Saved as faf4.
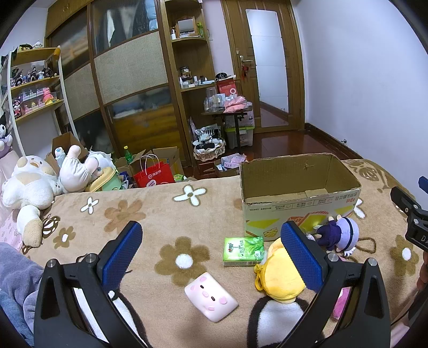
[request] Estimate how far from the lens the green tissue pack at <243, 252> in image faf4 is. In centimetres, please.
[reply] It's roughly 26.2cm from the lens.
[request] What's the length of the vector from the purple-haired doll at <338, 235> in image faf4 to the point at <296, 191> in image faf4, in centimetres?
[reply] Around 18.8cm, point to point.
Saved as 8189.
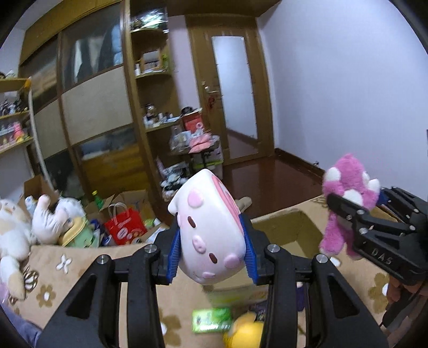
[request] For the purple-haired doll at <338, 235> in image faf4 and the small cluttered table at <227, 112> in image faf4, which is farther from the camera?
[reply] It would be the small cluttered table.
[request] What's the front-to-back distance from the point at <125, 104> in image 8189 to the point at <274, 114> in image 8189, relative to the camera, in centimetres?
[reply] About 93.0cm further away.
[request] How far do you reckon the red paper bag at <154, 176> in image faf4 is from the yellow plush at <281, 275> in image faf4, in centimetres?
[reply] Looks like 91.5cm.
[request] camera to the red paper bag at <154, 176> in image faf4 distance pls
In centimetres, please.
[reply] Looks like 97.4cm.
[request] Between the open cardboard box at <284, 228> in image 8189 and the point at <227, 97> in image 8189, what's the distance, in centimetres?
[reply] I'd say 178.7cm.
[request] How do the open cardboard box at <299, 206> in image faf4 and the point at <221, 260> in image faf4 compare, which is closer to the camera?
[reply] the open cardboard box at <299, 206> in image faf4
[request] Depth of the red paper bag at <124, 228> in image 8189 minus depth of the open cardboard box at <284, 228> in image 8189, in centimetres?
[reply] About 50.7cm further away.
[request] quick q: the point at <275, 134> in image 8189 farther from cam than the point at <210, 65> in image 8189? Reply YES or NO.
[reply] YES
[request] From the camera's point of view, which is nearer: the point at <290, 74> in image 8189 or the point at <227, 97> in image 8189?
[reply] The point at <290, 74> in image 8189.
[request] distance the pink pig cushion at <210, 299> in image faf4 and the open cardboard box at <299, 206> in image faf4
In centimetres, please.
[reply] approx 19.9cm
